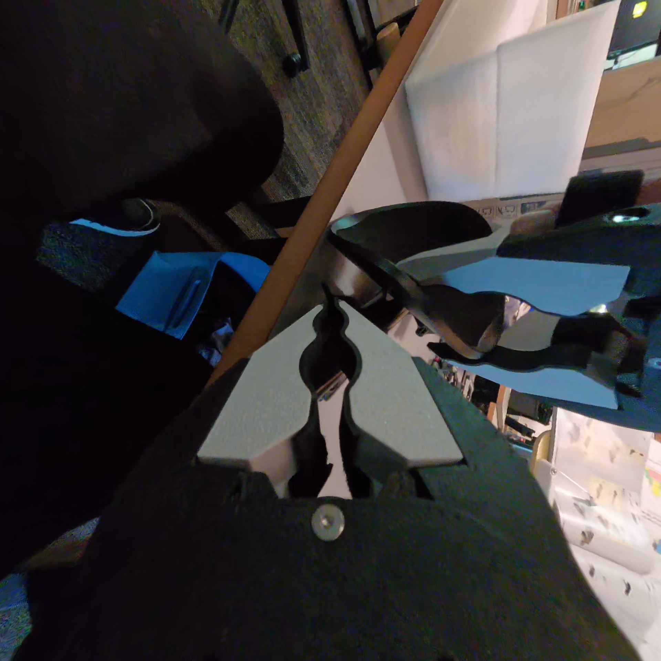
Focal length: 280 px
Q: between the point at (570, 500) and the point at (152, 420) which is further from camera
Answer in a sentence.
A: That's the point at (570, 500).
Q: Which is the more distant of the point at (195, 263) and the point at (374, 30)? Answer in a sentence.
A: The point at (374, 30) is the more distant one.
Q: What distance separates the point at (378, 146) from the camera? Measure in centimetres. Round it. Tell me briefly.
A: Somewhere near 22 cm.
